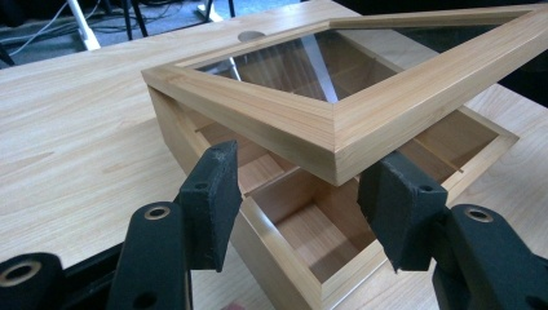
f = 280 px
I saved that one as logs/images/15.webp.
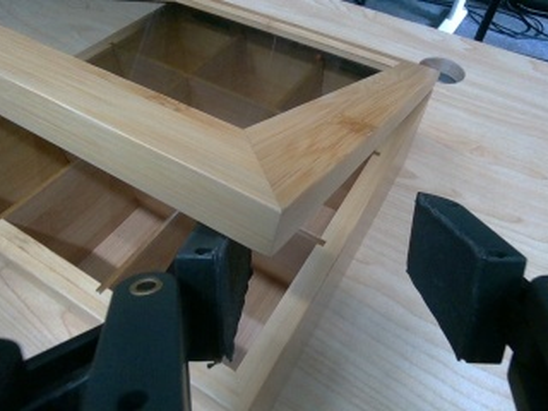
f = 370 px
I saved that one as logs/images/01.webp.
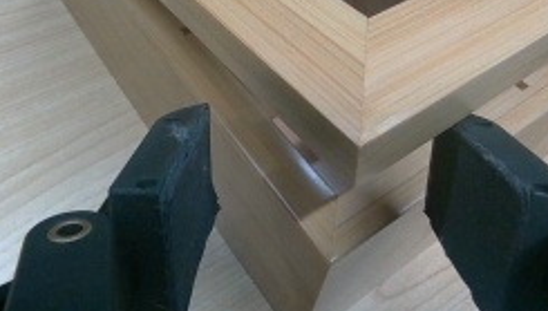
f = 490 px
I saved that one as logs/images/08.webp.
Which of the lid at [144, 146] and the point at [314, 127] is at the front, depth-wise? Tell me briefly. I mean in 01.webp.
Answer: The nearer one is the lid at [144, 146].
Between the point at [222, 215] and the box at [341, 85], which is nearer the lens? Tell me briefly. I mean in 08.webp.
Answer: That would be the box at [341, 85].
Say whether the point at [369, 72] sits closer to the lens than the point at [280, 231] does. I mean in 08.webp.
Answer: yes
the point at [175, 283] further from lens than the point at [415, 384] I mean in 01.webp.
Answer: no
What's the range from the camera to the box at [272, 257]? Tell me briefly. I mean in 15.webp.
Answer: It's about 15.6 centimetres away.
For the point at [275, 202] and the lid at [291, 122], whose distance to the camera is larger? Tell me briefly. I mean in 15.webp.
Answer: The point at [275, 202].
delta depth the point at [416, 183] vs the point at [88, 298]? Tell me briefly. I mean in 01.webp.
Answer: 13.4 centimetres farther.
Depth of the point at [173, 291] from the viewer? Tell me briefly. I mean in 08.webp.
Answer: Estimated at 7.7 centimetres.
